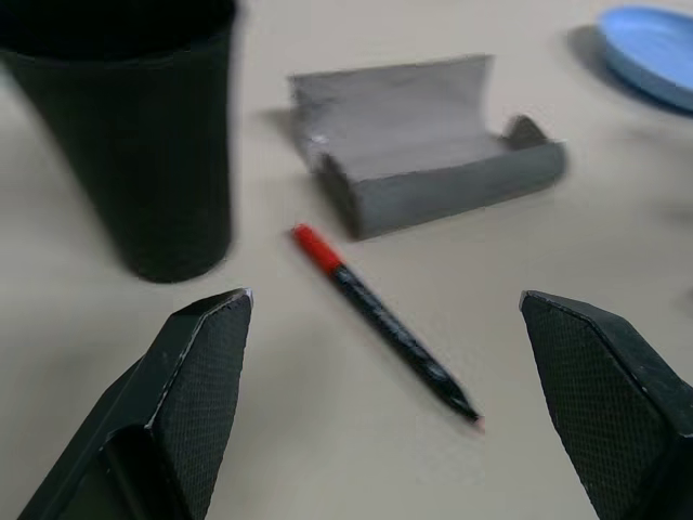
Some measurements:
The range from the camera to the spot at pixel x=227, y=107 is 6.4 in.
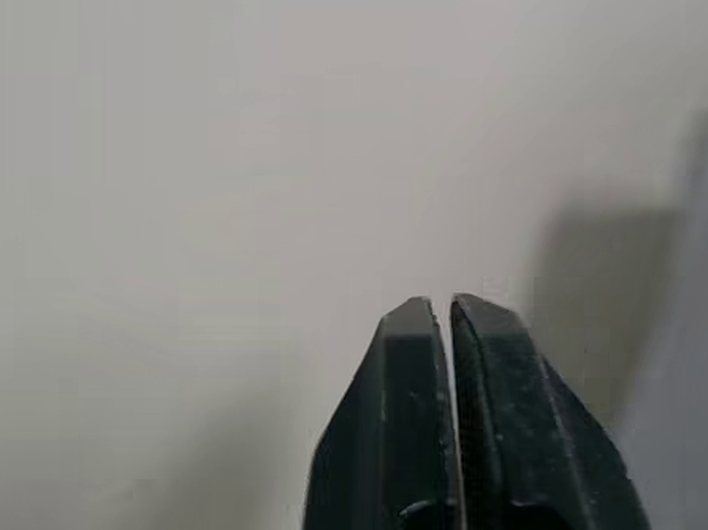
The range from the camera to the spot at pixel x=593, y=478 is 2.4 in.
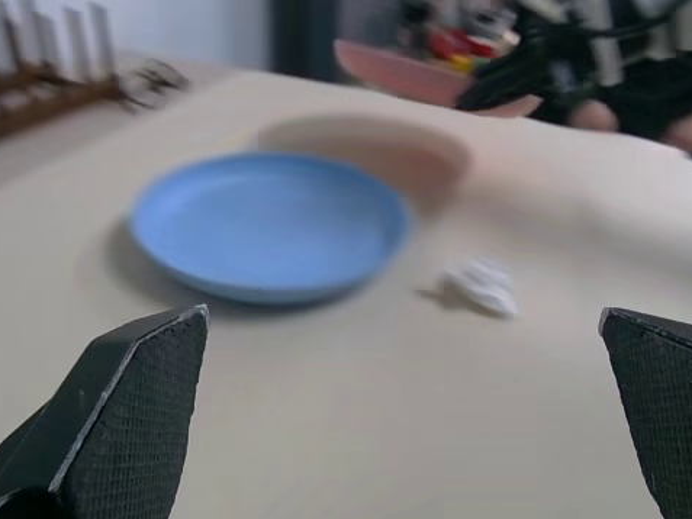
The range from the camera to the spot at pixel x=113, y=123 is 23.5 in.
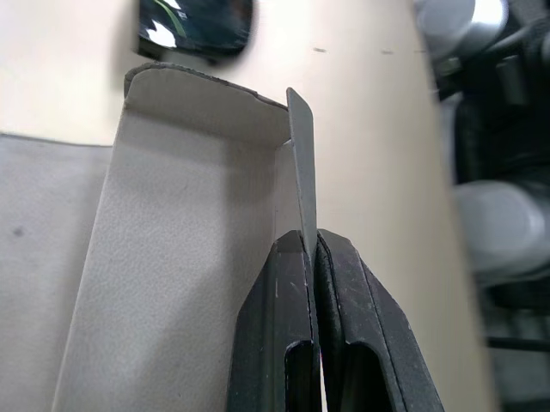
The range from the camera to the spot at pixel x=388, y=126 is 6.8 in.
